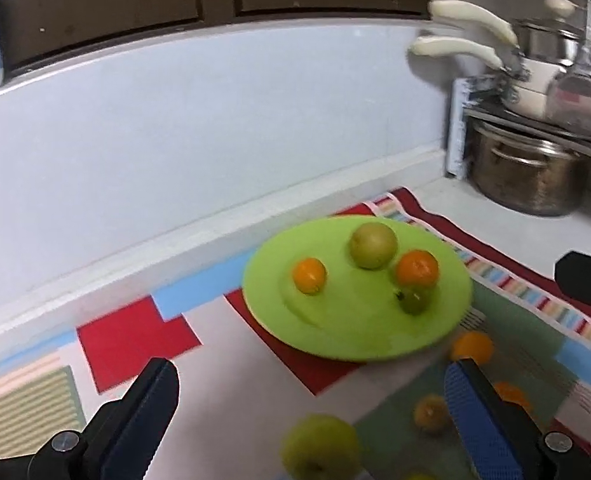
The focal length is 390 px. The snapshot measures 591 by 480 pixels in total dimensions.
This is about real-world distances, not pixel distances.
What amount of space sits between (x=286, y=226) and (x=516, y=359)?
0.285 m

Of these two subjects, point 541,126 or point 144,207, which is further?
point 541,126

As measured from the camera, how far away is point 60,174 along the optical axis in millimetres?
297

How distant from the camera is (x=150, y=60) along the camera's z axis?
11.94 inches

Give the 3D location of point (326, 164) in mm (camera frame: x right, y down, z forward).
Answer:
(38, -94, 475)

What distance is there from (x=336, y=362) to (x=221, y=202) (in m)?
0.208

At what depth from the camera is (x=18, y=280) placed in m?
0.305

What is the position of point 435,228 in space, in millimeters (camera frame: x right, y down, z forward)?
(174, -16, 465)

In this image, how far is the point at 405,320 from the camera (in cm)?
33.0

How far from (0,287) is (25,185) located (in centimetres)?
10.5

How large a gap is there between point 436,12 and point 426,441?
0.466 m

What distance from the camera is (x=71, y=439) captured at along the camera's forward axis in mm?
68

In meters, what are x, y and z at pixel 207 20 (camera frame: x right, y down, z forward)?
(-0.099, -0.243, 0.375)

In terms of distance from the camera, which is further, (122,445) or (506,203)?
(506,203)

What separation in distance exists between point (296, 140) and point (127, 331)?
272mm

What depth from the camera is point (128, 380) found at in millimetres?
299

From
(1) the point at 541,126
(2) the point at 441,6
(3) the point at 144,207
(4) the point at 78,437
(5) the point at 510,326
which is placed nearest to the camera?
(4) the point at 78,437

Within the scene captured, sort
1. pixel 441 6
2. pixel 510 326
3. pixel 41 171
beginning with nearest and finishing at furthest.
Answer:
pixel 41 171, pixel 510 326, pixel 441 6

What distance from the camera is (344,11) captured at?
1.521ft

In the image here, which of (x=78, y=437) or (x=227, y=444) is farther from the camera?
(x=227, y=444)

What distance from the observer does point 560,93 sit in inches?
15.54

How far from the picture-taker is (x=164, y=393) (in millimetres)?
98

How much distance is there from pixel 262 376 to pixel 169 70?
0.279 meters
